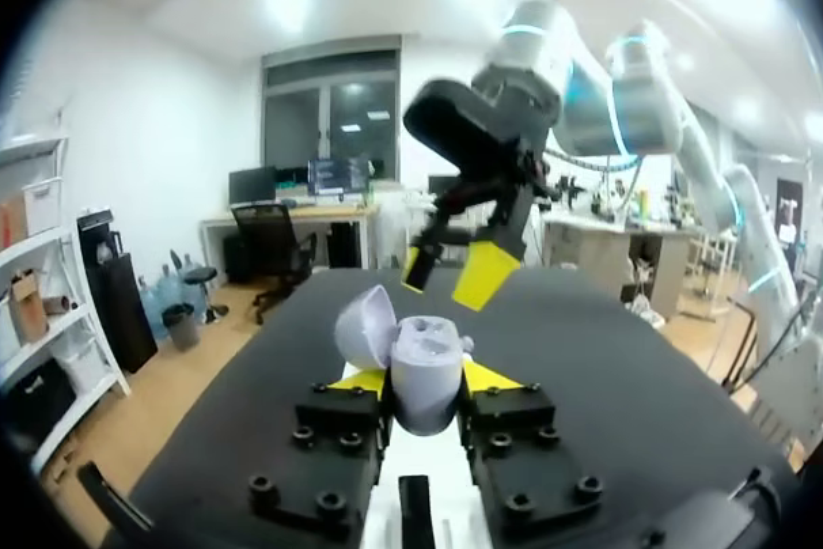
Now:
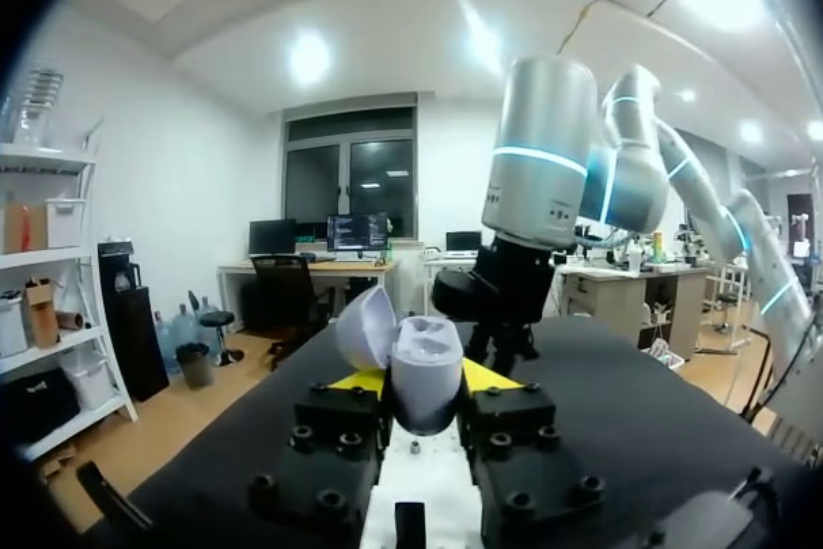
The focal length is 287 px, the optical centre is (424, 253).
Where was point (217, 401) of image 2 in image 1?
[207, 363]
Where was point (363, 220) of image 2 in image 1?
[344, 164]
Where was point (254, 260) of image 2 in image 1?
[235, 211]
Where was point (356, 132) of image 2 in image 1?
[337, 75]
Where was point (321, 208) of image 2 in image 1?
[300, 152]
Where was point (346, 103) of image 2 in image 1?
[327, 47]
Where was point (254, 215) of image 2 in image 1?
[233, 164]
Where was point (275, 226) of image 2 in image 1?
[254, 175]
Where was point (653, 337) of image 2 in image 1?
[635, 293]
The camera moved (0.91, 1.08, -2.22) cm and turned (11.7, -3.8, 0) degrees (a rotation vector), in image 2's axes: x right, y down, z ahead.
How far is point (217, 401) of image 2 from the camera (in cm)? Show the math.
Match in image 1: (207, 363)
Lens distortion: too large to triangulate
Estimated depth ≈ 125.0 cm
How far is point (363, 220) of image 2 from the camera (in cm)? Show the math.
Match in image 1: (344, 164)
Lens distortion: small
With the camera's turn undone = (344, 164) rotated by (-11.7, 3.8, 0) degrees = (367, 226)
Shift in y = 226 − 220 = 6 px, too small to triangulate
Estimated depth ≈ 253.9 cm
